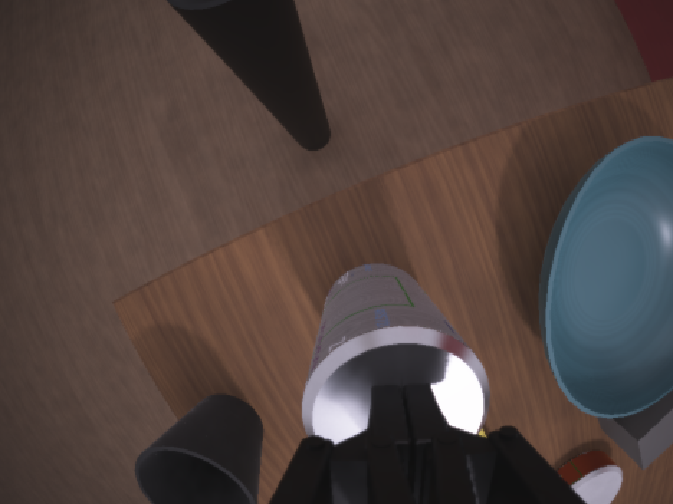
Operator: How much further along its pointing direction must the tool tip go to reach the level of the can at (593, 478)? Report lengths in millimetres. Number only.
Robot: 107
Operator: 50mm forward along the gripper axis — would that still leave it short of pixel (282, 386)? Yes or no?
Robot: Yes.
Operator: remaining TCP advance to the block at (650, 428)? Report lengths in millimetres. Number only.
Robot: 69
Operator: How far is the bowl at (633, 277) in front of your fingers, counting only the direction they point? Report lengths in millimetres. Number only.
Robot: 128
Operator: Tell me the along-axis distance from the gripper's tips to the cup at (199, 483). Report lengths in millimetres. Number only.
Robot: 81
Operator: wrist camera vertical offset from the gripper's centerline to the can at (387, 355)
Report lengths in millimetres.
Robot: up: 23
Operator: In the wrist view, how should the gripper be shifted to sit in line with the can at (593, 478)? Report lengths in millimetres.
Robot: right: 191, down: 156
